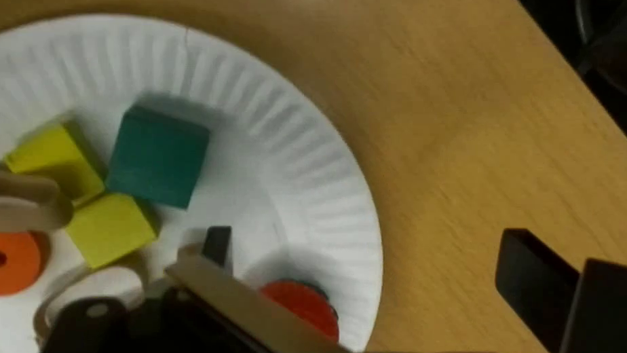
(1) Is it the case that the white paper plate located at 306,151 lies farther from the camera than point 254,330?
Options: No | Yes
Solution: Yes
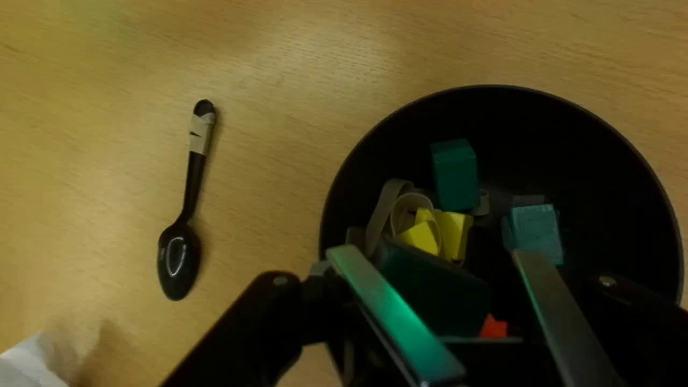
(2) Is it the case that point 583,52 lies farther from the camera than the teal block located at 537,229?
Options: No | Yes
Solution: Yes
